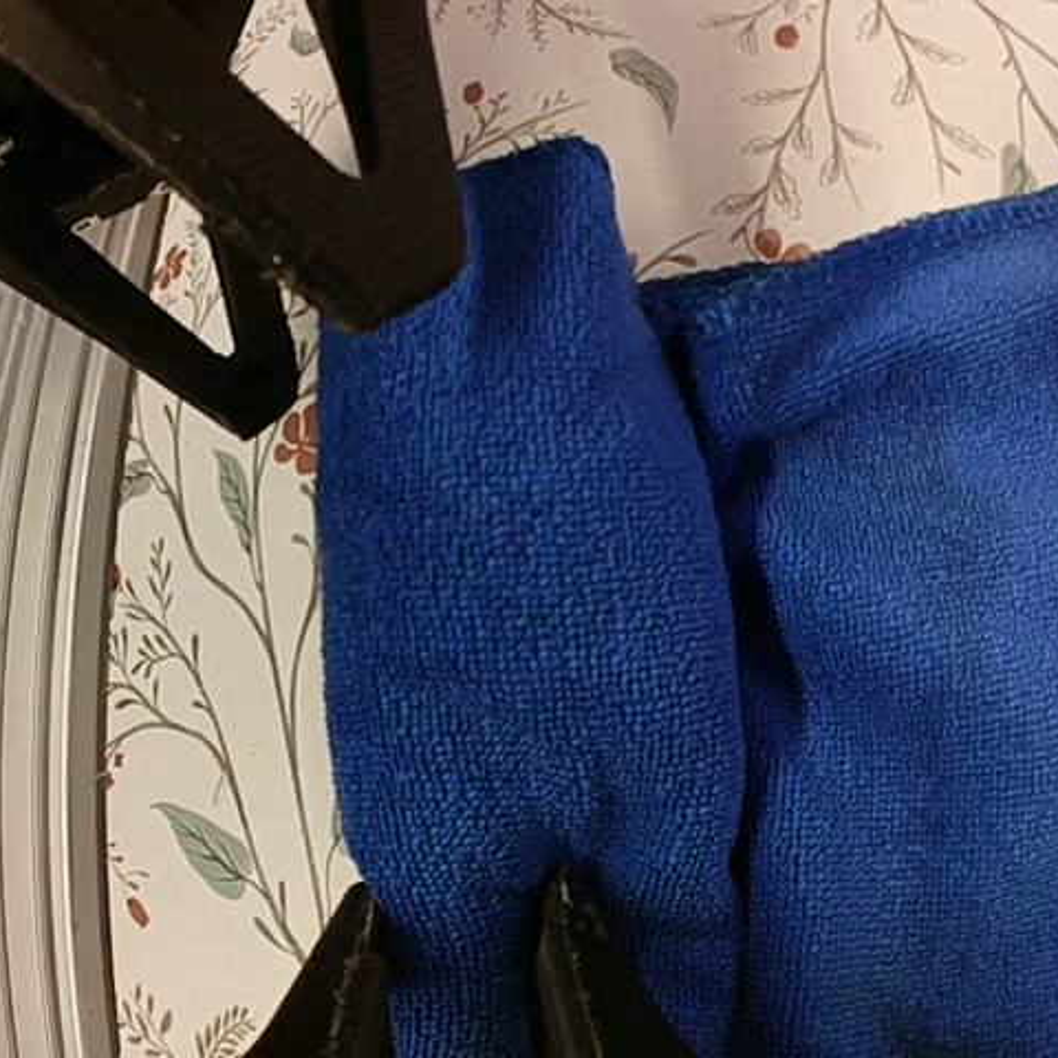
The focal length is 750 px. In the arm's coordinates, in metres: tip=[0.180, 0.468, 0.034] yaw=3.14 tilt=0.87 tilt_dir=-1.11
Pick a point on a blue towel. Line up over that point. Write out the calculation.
Blue towel: pixel (869, 574)
Spot straight below the gripper: (463, 908)
Gap right in the image ≈ 0.057 m
Gap up in the image ≈ 0.040 m
Image right, in the arm's axes = (cos(yaw), sin(yaw)) = (cos(3.14), sin(3.14)) = (-1.000, 0.002)
Image up, in the arm's axes = (-sin(yaw), cos(yaw)) = (-0.002, -1.000)
Move = gap right · image right + gap up · image up = 0.057 · (-1.000, 0.002) + 0.040 · (-0.002, -1.000) = (-0.057, -0.040) m
Goal = tip + move = (0.180, 0.468) + (-0.057, -0.040) = (0.123, 0.428) m
Distance to move = √((-0.057)² + (-0.040)²) = 0.070 m
Lined up before moving (within 0.02 m)? 0.070 ≥ 0.02, so no
